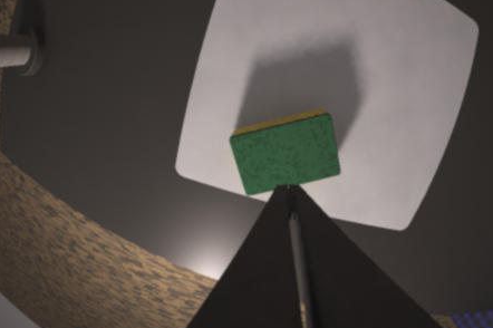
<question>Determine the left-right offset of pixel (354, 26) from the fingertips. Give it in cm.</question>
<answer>Right 9 cm.</answer>
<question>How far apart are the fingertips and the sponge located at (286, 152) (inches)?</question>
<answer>5 in.</answer>
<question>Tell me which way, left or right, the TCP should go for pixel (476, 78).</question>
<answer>Right.</answer>
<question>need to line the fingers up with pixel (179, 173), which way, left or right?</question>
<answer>Left.</answer>
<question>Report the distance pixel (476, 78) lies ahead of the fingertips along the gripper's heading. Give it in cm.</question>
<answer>16 cm.</answer>
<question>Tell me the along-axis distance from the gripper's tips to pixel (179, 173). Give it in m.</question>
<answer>0.16 m.</answer>
